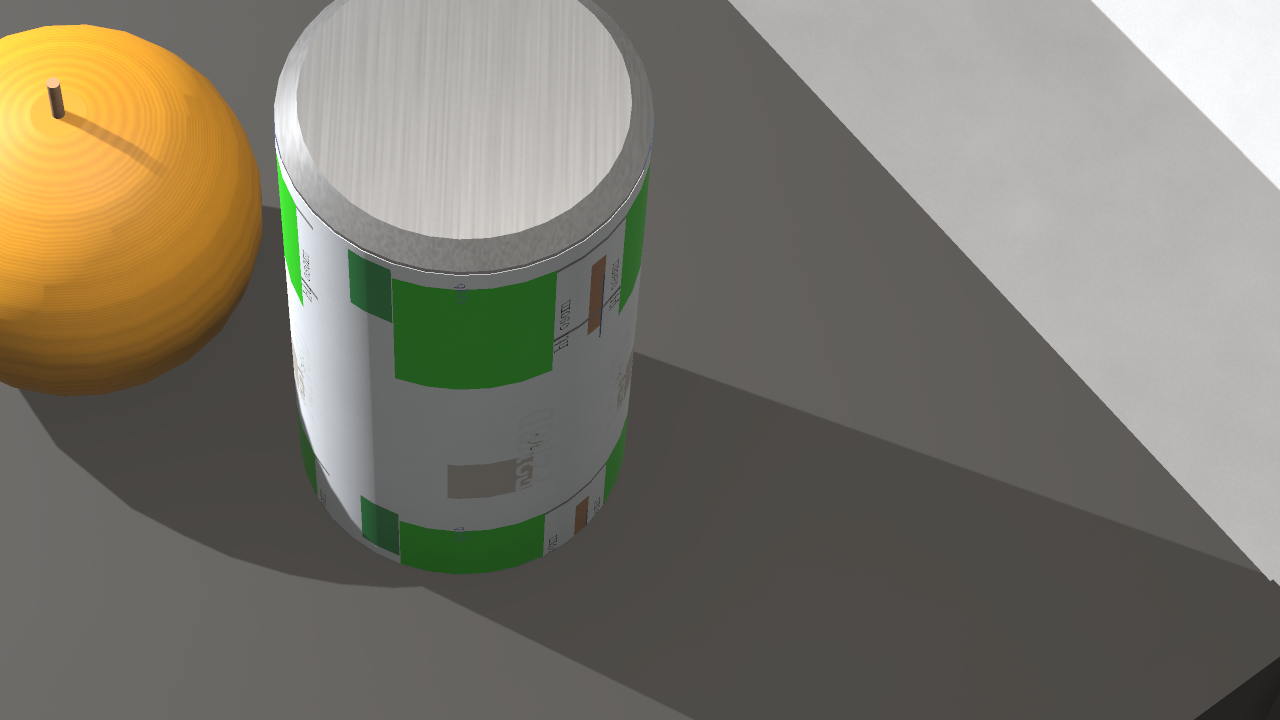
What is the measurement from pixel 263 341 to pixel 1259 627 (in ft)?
0.693

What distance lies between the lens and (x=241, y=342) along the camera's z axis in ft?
2.278

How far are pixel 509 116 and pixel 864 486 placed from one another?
0.143 m

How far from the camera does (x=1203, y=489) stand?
0.965 metres

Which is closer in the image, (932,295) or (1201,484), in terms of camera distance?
(932,295)

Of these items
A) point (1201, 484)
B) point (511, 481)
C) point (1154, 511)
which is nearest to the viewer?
point (511, 481)

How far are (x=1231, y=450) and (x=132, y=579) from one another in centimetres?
41.0

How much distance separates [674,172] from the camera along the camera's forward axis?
2.365ft

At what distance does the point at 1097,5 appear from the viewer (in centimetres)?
105.1

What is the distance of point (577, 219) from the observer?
22.46 inches

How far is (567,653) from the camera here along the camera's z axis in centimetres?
66.2

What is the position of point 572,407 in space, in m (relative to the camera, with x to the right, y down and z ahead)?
(-0.013, 0.009, 0.621)

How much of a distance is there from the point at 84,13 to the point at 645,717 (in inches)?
8.12

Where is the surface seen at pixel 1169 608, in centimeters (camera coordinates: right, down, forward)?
(10.6, 5.0, 67.3)

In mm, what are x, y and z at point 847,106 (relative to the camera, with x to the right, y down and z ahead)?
(63, -78, 1027)

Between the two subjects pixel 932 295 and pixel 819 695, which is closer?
pixel 819 695

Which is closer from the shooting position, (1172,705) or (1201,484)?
(1172,705)

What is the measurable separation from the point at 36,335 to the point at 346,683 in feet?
0.297

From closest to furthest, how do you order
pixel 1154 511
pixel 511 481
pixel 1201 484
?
pixel 511 481 → pixel 1154 511 → pixel 1201 484

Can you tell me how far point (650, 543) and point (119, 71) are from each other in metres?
0.141

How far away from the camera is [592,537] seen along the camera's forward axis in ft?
2.216

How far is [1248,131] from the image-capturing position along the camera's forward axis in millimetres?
1029

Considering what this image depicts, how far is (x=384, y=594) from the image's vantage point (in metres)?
0.667
